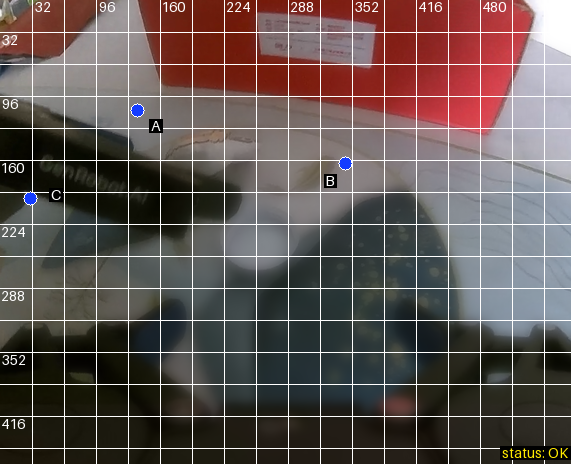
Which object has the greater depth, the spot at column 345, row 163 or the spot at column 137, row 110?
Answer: spot at column 137, row 110
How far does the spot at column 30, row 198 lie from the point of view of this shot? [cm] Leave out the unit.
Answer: 22.4
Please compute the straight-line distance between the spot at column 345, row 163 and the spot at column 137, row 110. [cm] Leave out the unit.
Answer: 17.9
